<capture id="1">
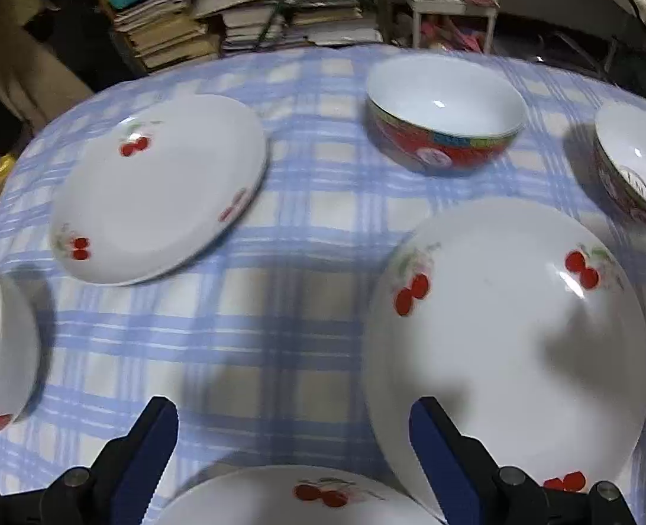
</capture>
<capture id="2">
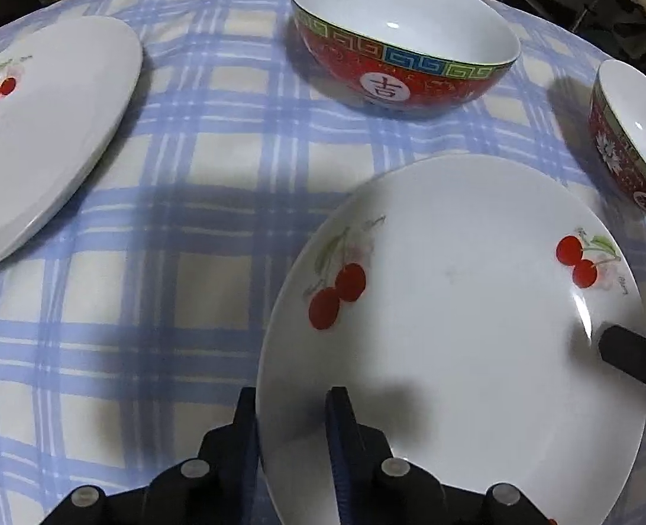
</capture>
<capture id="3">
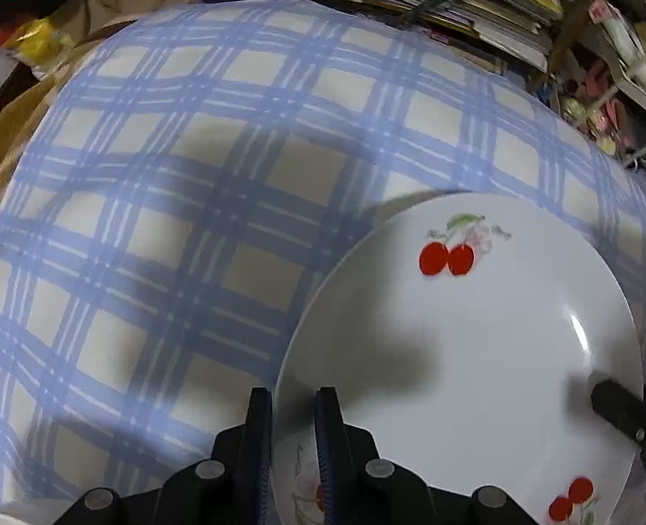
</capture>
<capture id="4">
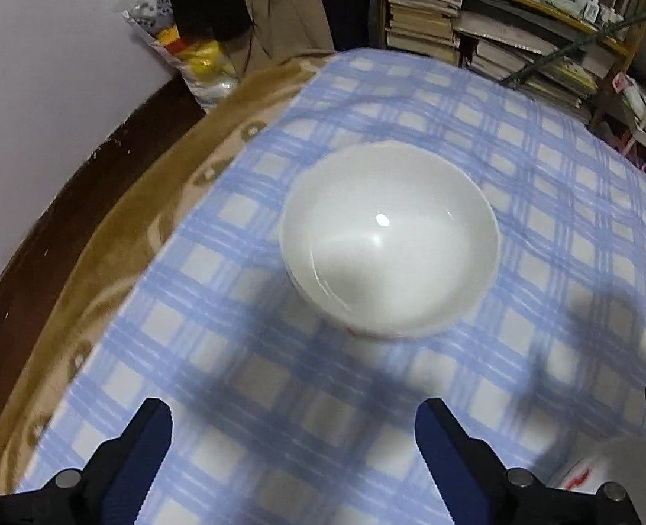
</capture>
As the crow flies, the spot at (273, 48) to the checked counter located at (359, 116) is 30.3 in.
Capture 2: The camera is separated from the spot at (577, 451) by 5.2 in.
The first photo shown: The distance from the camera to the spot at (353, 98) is 11.3 in.
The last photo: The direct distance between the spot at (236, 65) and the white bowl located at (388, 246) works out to 34.9 in.
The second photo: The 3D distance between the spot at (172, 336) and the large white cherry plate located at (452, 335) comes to 4.4 in.
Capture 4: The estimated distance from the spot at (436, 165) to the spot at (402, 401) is 6.3 in.
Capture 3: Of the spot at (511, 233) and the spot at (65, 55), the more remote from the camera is the spot at (65, 55).
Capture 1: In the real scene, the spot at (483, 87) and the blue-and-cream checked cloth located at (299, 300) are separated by 8.4 in, point to point.
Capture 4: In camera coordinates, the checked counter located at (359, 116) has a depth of 14.1 in.
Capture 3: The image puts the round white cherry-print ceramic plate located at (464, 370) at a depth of 5.7 in.
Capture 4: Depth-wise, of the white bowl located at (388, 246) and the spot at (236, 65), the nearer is the white bowl located at (388, 246).
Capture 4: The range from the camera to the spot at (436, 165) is 9.4 in.
